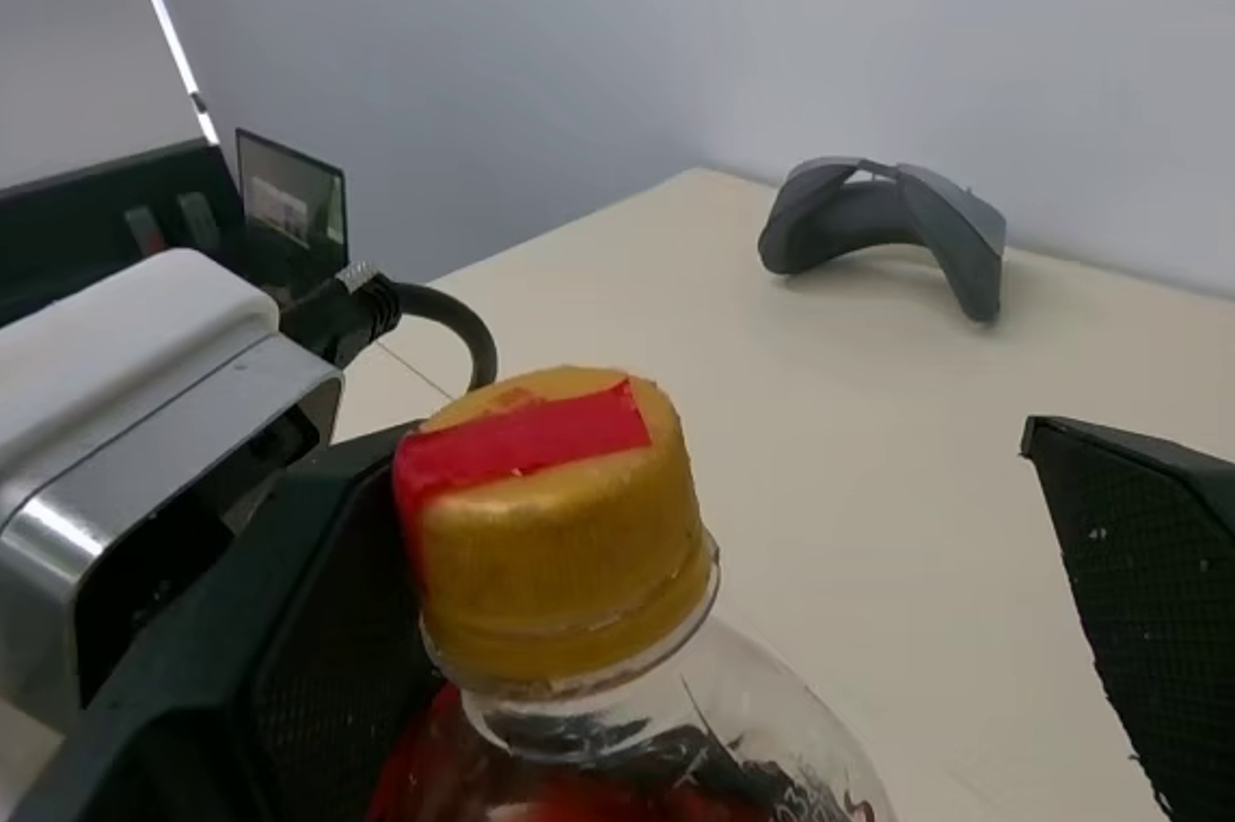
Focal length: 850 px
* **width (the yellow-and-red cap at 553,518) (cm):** 2.6
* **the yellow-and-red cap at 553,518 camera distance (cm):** 7.0
